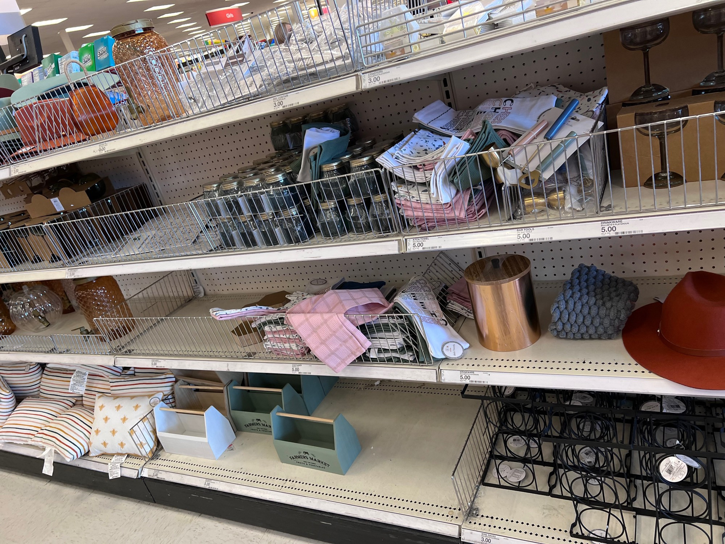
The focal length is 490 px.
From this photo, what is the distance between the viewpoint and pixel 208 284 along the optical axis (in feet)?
7.80

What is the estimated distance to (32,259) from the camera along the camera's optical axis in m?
2.11

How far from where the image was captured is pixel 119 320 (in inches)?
86.2

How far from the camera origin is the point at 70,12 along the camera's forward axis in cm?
733

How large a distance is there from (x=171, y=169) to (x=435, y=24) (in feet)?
4.93

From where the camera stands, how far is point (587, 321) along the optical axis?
1263mm

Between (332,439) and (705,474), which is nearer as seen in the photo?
(705,474)

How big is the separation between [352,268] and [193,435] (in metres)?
0.98

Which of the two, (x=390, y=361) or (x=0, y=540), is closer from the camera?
(x=390, y=361)

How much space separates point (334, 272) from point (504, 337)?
840 millimetres

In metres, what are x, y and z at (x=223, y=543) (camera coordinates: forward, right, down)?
(1.82, -0.52, 1.01)

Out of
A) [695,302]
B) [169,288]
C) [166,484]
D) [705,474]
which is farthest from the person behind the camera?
[169,288]

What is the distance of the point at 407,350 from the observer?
1469 millimetres

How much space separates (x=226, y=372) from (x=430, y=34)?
1.56 meters

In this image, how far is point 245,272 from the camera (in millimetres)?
2240

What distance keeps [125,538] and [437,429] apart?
1.35m

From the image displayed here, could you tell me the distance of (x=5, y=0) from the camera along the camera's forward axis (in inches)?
67.4

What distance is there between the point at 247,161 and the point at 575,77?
1.21 meters

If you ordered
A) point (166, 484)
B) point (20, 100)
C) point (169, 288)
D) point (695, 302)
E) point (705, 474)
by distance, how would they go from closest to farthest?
1. point (695, 302)
2. point (705, 474)
3. point (20, 100)
4. point (166, 484)
5. point (169, 288)

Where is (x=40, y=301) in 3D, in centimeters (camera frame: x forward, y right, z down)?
(250, -164, 15)

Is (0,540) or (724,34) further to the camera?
(0,540)

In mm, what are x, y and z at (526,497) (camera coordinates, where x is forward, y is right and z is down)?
(1411, 474, 651)

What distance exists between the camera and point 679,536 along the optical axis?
1210mm
